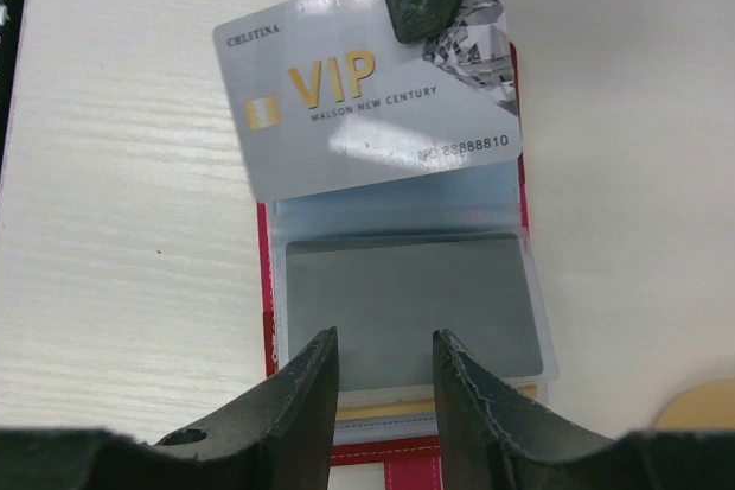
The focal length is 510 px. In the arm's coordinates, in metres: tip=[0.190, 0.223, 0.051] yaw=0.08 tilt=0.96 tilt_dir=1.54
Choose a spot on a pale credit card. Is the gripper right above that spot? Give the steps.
Pale credit card: at (362, 109)
Going straight down, the gripper lands at: (372, 334)
Gap right in the picture ≈ -0.008 m
Gap up in the picture ≈ 0.065 m
Picture right, in the arm's axes = (cos(yaw), sin(yaw)) = (cos(0.08), sin(0.08)) = (0.997, 0.080)
Picture up, in the arm's axes = (-sin(yaw), cos(yaw)) = (-0.080, 0.997)
Move = gap right × picture right + gap up × picture up = -0.008 × (0.997, 0.080) + 0.065 × (-0.080, 0.997) = (-0.013, 0.064) m
Target = tip + move = (0.190, 0.223) + (-0.013, 0.064) = (0.177, 0.287) m
Distance to move = √((-0.013)² + 0.064²) = 0.065 m
Lined up (within 0.02 m)? 0.065 ≥ 0.02, so no
